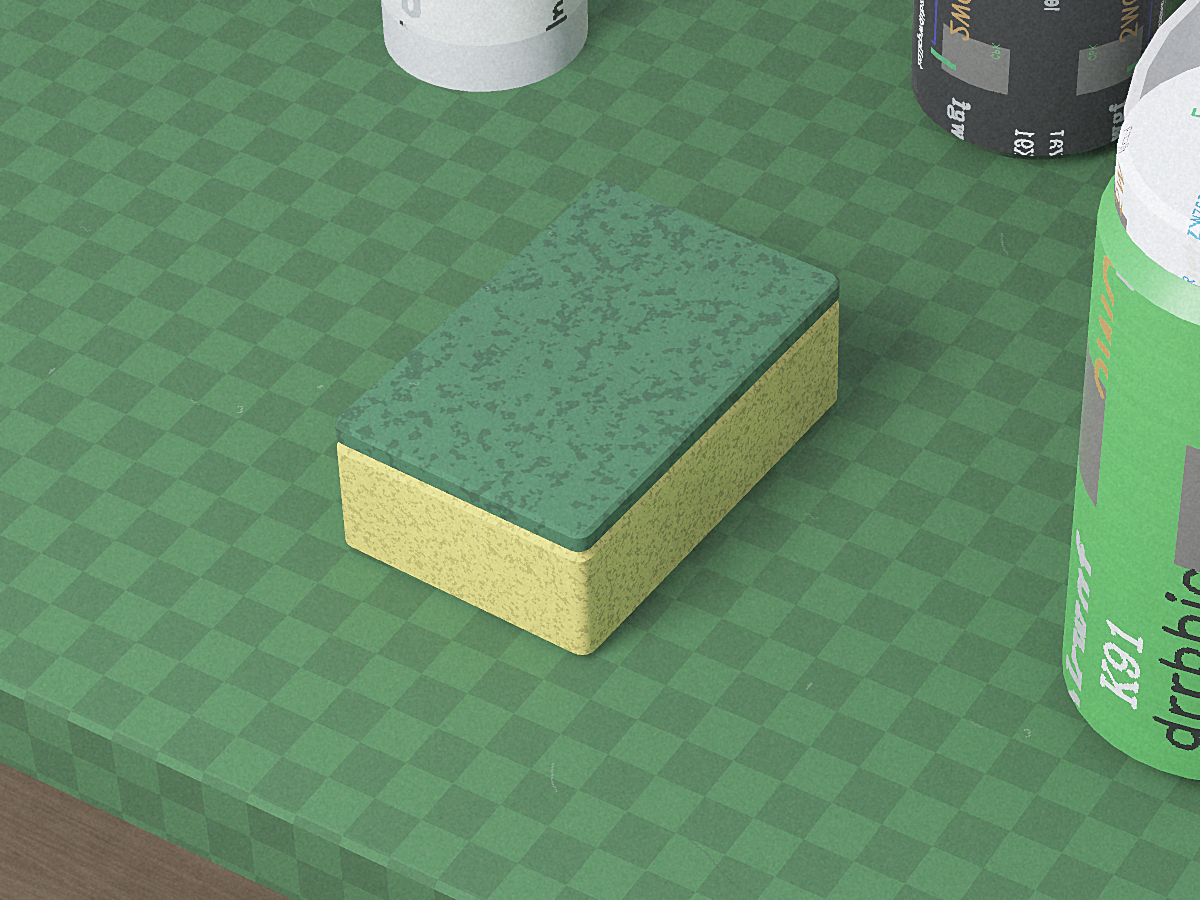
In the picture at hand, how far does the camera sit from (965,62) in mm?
978

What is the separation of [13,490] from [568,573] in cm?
14.7

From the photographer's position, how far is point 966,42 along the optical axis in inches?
38.33

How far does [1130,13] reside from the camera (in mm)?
967

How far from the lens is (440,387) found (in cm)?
87.7

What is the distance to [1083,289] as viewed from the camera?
95.8 cm

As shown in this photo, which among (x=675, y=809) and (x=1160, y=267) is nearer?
(x=1160, y=267)

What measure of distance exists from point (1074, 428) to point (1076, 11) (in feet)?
0.364

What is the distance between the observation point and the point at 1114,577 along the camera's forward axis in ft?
2.642

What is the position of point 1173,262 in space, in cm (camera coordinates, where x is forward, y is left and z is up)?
(74.5, -11.1, 3.6)

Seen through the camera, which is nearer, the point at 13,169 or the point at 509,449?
the point at 509,449

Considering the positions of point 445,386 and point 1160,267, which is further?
point 445,386

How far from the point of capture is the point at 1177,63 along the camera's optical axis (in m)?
0.934

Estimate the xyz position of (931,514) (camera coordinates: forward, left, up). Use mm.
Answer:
(899, -77, -15)

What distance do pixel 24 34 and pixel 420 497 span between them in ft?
0.818

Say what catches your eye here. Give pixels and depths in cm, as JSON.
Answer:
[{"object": "sponge", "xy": [589, 414], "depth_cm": 86.9}]

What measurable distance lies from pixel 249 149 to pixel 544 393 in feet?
0.552

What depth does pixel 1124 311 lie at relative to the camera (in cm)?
76.2
